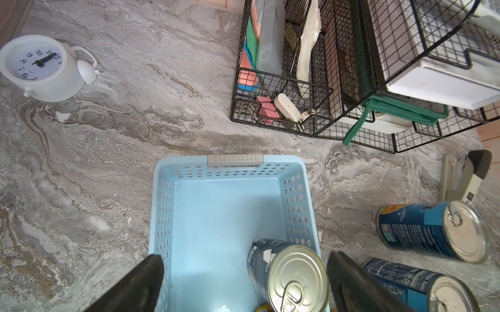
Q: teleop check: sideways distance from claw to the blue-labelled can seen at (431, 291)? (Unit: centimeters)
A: 23.3 cm right
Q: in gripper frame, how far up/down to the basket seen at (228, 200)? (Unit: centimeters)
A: 10.9 cm down
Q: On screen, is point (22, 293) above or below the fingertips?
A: below
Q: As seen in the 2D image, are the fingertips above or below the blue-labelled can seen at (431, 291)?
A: above
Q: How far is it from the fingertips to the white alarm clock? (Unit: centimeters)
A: about 41.0 cm
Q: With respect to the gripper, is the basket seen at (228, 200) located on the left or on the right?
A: left
